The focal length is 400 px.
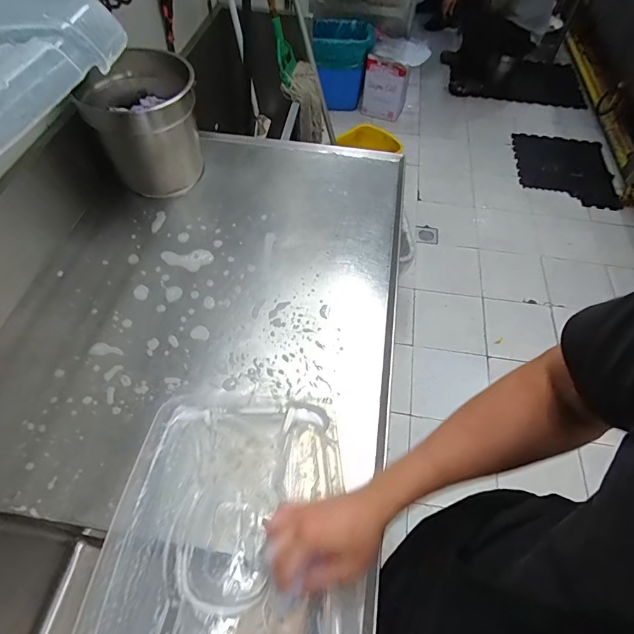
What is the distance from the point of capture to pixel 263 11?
126.1 cm

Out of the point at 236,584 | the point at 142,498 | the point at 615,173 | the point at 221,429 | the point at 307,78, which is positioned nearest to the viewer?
the point at 236,584

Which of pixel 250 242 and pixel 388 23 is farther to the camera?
pixel 388 23

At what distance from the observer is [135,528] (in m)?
0.470

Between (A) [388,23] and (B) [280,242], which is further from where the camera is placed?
(A) [388,23]

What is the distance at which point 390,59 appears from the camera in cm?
223.9

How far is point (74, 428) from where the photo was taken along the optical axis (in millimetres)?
603

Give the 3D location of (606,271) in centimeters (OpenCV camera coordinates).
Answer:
(132.3, -20.7, 182.4)

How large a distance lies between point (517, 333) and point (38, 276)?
171.5 cm

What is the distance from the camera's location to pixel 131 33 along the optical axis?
1153 millimetres

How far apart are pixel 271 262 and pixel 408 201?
1.514 meters

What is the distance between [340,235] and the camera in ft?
2.716

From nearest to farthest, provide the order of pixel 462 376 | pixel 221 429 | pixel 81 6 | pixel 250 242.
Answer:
1. pixel 81 6
2. pixel 221 429
3. pixel 250 242
4. pixel 462 376

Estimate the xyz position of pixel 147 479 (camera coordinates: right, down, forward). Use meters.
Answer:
(-0.225, 0.216, 0.528)

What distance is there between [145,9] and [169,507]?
1272mm

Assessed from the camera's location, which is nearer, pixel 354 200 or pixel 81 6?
pixel 81 6

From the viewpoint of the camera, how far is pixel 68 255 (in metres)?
0.784

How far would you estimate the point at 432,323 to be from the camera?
1.777 metres

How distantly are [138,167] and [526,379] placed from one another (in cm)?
82.5

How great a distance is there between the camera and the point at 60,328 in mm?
696

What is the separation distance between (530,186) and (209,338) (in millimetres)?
2113

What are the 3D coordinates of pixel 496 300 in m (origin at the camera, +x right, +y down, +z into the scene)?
(0.788, -0.071, 1.754)

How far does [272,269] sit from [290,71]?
3.244 feet
